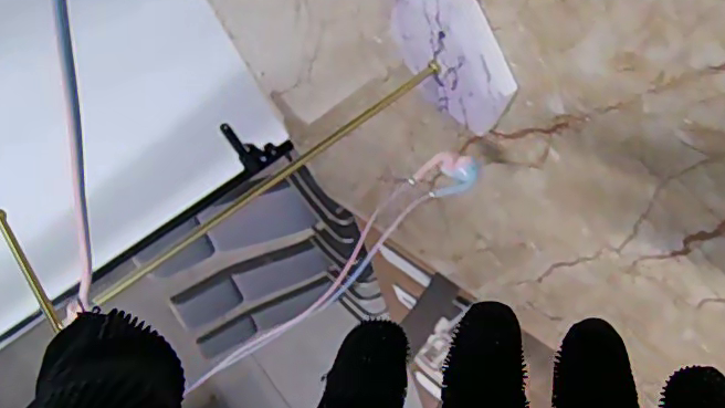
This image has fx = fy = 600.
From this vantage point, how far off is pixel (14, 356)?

Roughly 86.6 cm from the viewpoint.

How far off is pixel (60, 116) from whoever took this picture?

Looks like 146.3 cm.

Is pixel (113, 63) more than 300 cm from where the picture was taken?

No.

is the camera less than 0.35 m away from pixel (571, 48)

Yes.

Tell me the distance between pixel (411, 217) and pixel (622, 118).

The distance is about 37.3 cm.

